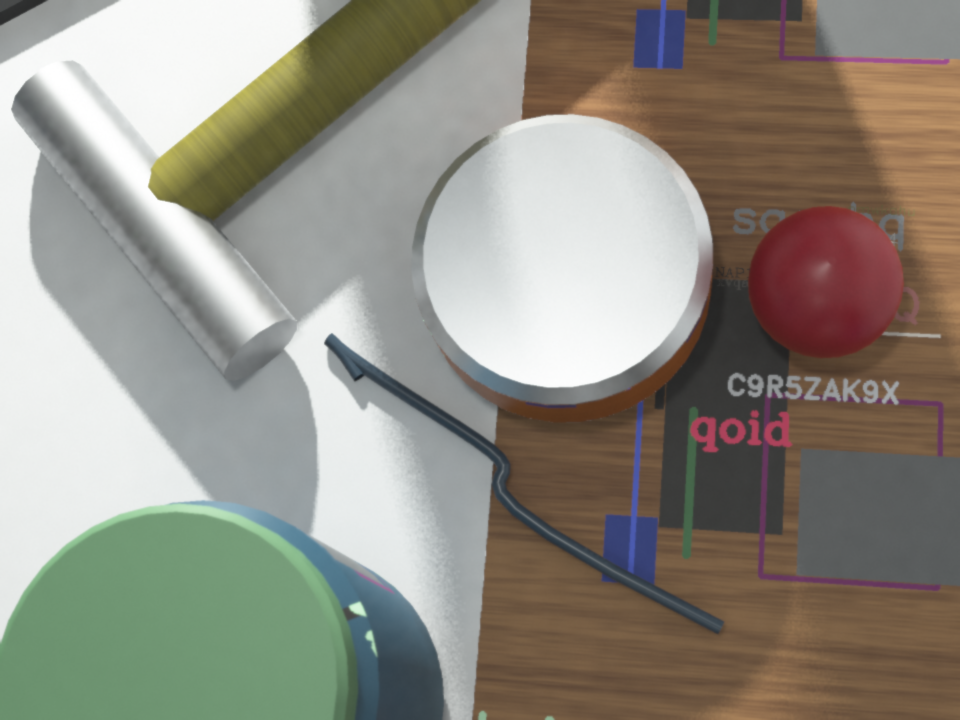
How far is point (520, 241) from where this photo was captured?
0.458 m

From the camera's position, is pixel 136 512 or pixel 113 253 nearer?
pixel 136 512

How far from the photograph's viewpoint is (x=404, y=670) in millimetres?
396

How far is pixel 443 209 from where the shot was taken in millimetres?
463

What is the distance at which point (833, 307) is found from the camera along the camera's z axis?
17.33 inches

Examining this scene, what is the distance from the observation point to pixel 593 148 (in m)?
0.462

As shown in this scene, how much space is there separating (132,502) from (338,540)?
2.53 inches

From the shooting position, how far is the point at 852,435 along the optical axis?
471mm

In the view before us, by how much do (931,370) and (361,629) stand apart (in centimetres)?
20.1

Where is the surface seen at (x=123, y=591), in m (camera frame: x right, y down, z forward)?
(-0.076, 0.050, 0.350)

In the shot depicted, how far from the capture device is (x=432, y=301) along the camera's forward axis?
457 mm

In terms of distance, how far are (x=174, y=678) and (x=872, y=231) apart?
22.5cm

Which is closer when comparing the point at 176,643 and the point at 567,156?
the point at 176,643

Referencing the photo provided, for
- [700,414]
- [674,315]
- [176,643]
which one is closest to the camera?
[176,643]

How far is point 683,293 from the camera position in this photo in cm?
44.9

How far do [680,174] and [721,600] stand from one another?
12.1 cm

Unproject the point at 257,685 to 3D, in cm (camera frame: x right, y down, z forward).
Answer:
(-4.7, 6.8, 34.2)

